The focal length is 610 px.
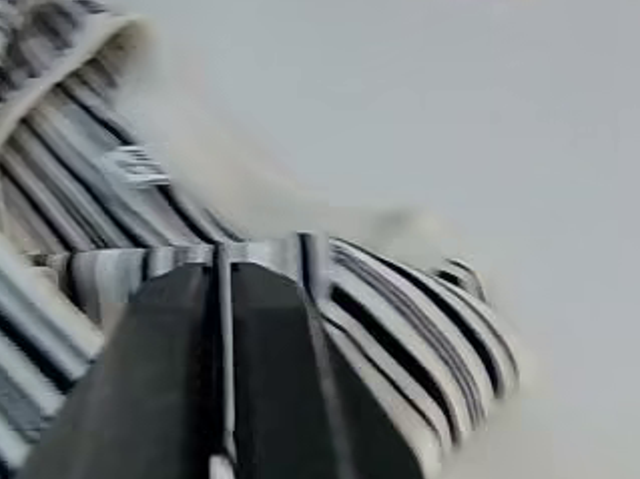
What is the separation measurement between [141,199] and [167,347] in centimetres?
12.2

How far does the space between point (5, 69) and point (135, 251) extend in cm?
10.4

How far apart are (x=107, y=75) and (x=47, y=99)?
1.08 inches

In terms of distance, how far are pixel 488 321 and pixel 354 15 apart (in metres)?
0.182

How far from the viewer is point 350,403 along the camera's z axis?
0.067 m

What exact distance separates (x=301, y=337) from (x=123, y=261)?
4.09 inches

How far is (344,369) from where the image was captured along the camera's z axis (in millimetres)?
72

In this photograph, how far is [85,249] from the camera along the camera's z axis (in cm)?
16.9

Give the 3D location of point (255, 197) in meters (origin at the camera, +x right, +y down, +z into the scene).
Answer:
(-0.020, -0.013, 0.191)

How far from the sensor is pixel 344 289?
0.511ft

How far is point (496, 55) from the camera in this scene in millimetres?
279

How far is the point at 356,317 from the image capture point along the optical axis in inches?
5.98

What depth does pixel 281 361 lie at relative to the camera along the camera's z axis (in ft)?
0.231

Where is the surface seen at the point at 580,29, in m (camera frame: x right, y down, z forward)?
(0.118, -0.097, 0.301)

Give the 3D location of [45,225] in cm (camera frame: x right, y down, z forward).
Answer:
(-8.3, -0.4, 17.4)

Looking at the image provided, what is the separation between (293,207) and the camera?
0.190 meters

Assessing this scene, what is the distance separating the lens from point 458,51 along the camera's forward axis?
27.8 cm
